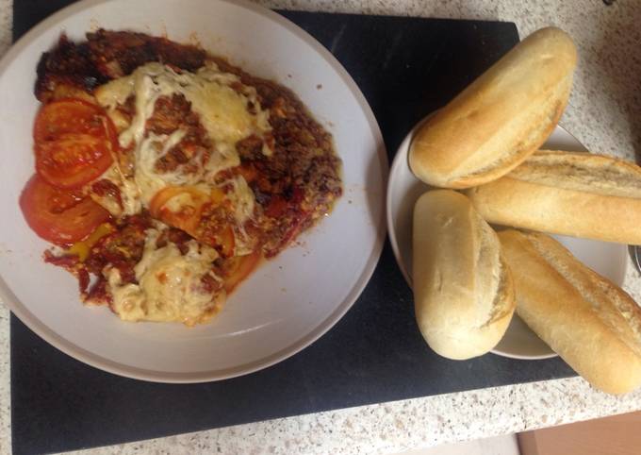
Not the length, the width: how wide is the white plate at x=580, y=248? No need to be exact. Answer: The white plate at x=580, y=248: about 18 centimeters.
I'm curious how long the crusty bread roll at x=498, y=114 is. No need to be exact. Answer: It's 13 centimeters long.
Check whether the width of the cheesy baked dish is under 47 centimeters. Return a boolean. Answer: True
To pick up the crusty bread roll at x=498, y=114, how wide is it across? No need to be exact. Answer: roughly 6 centimeters
